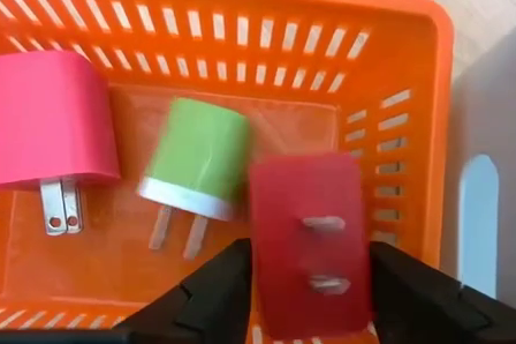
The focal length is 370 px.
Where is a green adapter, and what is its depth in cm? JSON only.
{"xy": [197, 158], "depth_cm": 11.4}
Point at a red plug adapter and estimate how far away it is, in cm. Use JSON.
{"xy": [310, 256], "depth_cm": 9.1}
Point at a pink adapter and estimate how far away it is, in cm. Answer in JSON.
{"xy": [45, 125], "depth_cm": 10.7}
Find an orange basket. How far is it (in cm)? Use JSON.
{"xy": [406, 73], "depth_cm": 10.8}
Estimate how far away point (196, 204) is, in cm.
11.4
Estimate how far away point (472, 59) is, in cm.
15.7
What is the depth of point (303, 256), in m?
0.091
